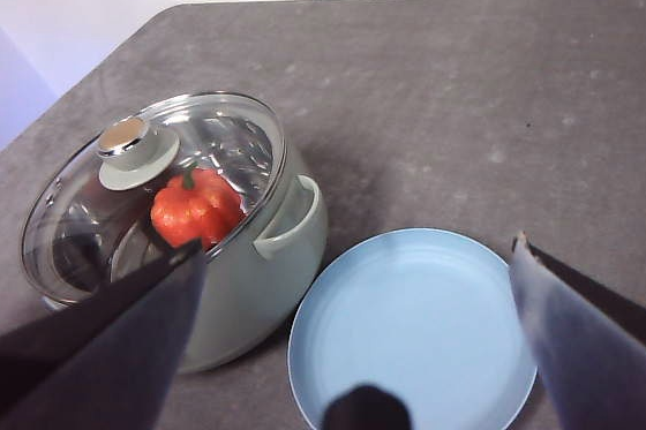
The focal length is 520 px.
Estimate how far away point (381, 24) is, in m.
0.800
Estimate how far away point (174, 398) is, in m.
0.453
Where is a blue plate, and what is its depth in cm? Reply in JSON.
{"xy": [411, 332], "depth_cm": 43.2}
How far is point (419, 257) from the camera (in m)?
0.475
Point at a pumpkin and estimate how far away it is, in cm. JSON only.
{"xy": [196, 206], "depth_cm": 47.0}
